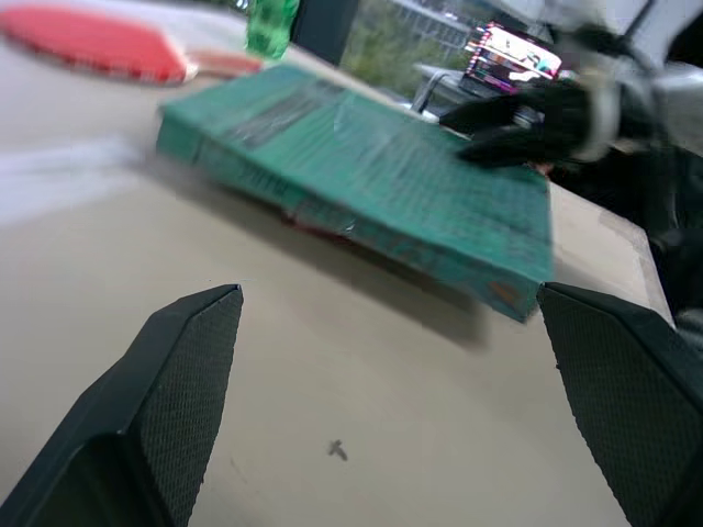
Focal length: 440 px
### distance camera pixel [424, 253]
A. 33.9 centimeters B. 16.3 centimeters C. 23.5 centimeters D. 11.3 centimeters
C.

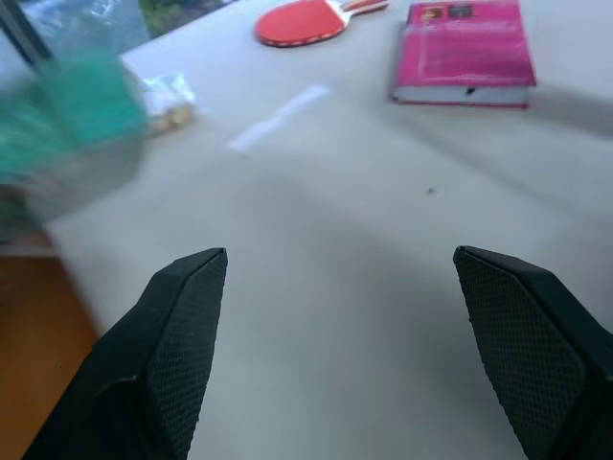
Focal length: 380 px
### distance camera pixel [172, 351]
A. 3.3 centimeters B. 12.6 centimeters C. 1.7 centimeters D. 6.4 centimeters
D.

